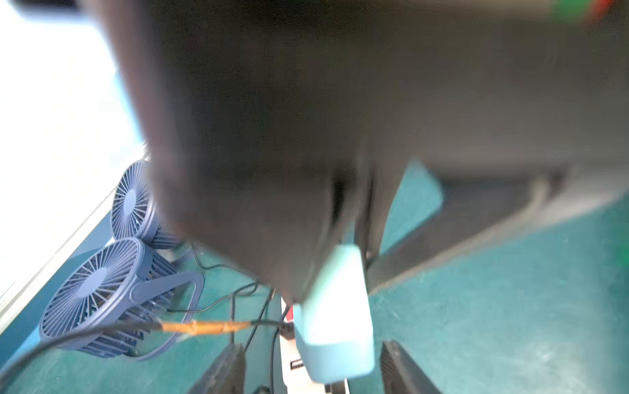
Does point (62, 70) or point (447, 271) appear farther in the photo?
point (62, 70)

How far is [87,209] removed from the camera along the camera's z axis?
43.0 cm

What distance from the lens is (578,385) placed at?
0.149 m

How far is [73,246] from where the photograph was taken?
0.405 m

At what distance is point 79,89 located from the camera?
0.400 m

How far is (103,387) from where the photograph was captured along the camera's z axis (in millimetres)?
281

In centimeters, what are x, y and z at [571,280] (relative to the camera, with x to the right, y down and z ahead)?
(20.5, 6.2, 18.0)

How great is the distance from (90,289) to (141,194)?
12.0 cm

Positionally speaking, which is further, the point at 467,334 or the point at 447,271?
the point at 447,271

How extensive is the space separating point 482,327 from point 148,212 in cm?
38.0

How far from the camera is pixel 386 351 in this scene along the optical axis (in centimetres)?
8.4

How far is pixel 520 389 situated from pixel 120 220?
47.3 cm

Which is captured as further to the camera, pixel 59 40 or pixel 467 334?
pixel 59 40

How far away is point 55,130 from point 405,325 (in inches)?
23.15

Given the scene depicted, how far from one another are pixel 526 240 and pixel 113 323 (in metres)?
0.398

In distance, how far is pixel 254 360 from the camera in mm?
232

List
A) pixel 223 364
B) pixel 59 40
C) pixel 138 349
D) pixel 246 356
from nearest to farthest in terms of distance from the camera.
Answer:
pixel 223 364
pixel 246 356
pixel 138 349
pixel 59 40

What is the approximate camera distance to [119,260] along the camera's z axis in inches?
10.38

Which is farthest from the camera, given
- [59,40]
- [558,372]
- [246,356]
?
[59,40]

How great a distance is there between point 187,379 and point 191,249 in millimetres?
169

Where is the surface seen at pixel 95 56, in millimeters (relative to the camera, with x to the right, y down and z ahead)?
(-379, -226, 409)

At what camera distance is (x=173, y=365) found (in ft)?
0.862

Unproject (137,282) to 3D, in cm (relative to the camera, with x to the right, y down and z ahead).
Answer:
(-18.9, 8.6, 23.9)
